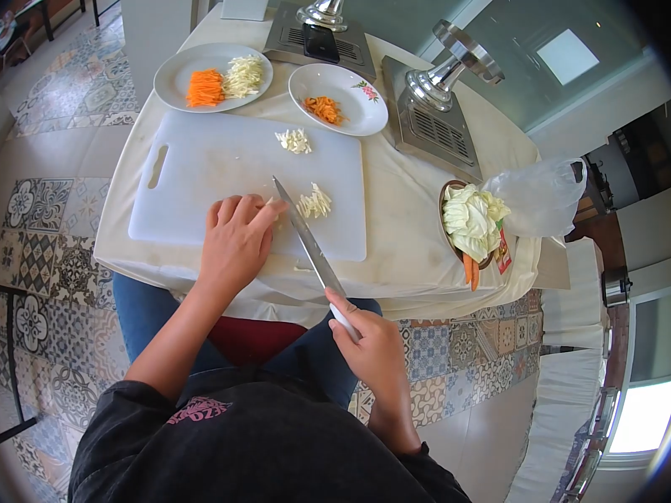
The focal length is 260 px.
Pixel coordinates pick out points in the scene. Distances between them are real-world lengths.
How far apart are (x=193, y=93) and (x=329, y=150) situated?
0.256 meters

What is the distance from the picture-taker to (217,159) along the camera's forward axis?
333 millimetres

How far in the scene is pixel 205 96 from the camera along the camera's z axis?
1.066 ft

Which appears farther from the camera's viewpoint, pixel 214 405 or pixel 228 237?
pixel 228 237

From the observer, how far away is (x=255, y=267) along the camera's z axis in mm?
303

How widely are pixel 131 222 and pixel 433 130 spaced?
1.966ft

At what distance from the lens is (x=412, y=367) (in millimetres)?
1239

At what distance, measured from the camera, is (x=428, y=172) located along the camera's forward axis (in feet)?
1.723

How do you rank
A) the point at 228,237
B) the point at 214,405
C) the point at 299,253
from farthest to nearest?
the point at 299,253, the point at 228,237, the point at 214,405

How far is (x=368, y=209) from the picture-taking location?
42.4 cm

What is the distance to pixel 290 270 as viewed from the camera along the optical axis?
35.7cm

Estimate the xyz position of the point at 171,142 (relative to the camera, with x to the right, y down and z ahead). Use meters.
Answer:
(-0.244, -0.169, 0.307)

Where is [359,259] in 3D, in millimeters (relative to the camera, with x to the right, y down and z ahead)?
(37, 12, 398)

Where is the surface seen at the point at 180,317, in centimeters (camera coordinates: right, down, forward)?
(-18.8, 8.0, 26.7)

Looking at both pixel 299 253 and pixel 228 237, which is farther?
pixel 299 253

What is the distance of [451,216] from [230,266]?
36.7 cm

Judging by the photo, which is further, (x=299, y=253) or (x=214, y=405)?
(x=299, y=253)

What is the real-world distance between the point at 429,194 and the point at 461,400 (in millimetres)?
1516

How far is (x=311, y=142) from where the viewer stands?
404mm

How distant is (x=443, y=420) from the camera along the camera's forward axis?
1.252 m

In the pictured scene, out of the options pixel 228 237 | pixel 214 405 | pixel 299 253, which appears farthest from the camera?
pixel 299 253

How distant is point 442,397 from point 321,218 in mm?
1450

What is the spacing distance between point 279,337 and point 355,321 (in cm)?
42.3
